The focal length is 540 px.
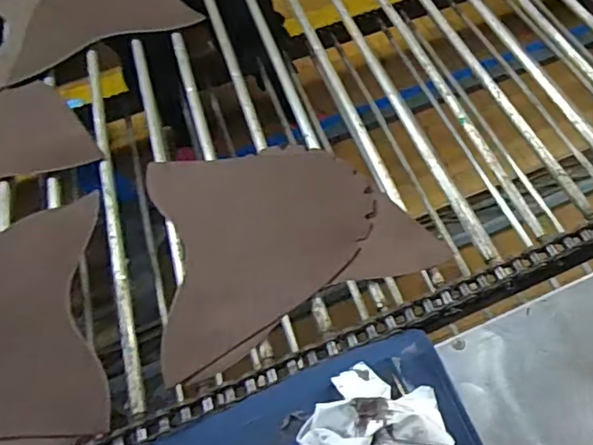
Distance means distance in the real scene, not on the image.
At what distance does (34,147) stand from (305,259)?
1.504 feet

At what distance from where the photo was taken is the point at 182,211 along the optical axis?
1.949 feet

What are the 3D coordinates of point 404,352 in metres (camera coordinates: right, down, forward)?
(0.096, 0.111, 0.462)

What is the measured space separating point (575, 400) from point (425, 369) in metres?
0.122

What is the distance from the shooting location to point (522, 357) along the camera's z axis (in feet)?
1.407

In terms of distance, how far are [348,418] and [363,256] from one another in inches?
6.84

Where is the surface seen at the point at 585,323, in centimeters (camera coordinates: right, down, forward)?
(24.8, 8.7, 42.7)

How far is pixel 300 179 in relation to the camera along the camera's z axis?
2.166 feet

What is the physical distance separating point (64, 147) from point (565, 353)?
0.750 meters

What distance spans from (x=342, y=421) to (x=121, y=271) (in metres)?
0.302

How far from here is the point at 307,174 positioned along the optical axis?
0.664 m

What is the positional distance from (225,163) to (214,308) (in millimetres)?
158

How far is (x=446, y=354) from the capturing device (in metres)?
0.450

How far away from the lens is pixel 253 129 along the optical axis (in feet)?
2.161

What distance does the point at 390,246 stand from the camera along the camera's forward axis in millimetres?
532

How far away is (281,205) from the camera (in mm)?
646

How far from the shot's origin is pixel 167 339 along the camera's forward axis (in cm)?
52.9

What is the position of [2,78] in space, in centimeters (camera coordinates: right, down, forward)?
(-37.7, -19.5, 80.8)
